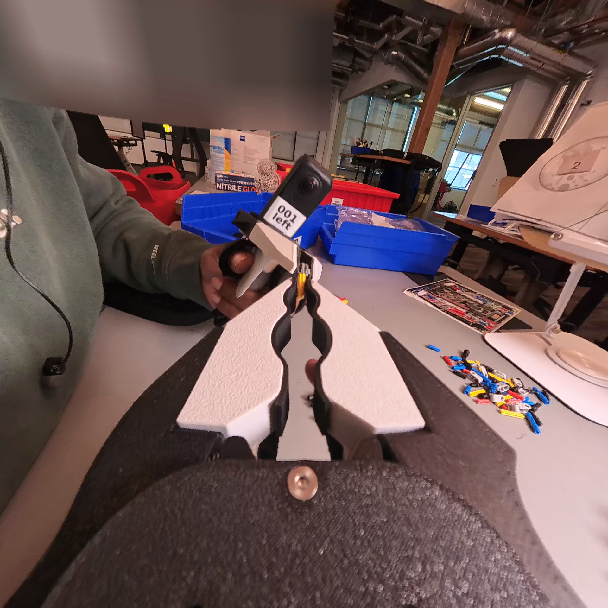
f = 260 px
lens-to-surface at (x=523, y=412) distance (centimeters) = 28
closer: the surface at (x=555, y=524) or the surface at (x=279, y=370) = surface at (x=279, y=370)
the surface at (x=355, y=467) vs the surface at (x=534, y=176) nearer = surface at (x=355, y=467)
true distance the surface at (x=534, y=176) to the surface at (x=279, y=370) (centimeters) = 56
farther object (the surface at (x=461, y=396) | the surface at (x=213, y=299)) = surface at (x=461, y=396)
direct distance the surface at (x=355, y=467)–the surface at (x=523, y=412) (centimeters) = 34
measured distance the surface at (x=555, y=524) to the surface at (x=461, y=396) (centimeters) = 12
